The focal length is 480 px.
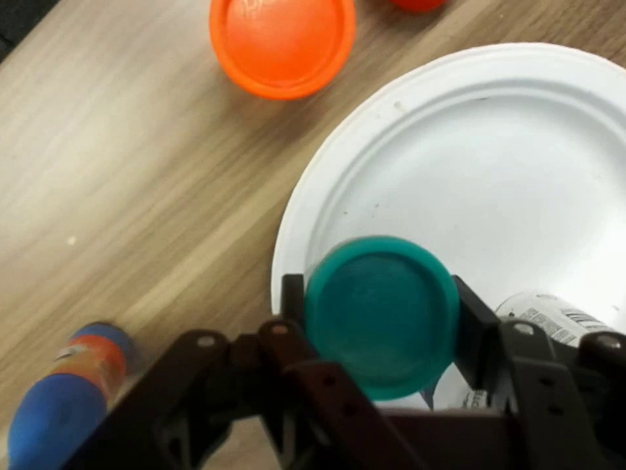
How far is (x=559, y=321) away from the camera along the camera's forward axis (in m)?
0.23

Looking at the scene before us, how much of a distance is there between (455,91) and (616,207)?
0.12 meters

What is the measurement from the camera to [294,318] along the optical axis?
133 mm

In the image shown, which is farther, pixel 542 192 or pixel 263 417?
pixel 542 192

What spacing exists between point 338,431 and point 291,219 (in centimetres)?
14.6

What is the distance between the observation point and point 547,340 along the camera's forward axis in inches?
4.90

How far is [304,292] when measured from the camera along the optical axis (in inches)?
5.89

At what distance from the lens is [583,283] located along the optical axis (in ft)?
0.88

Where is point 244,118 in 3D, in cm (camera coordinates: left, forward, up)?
(3.2, 22.4, 5.5)

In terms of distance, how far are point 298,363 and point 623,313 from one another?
24.0 centimetres

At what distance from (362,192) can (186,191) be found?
3.38 inches

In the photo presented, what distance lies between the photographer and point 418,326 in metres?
0.15

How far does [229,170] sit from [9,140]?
101 millimetres

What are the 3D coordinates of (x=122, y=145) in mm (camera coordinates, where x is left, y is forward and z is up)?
(89, 219, 42)

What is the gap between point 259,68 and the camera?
0.17 m

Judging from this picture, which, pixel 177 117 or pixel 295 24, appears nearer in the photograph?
pixel 295 24

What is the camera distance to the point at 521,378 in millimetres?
100

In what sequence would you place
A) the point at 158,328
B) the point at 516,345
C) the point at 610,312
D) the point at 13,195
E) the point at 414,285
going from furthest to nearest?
the point at 610,312, the point at 158,328, the point at 13,195, the point at 414,285, the point at 516,345

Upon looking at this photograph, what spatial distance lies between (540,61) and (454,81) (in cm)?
4.0

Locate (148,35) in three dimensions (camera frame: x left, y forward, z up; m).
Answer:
(0.073, 0.210, 0.089)

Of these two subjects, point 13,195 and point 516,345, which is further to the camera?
point 13,195

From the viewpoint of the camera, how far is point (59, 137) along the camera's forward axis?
0.21 m

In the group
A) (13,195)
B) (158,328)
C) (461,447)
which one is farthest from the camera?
(158,328)
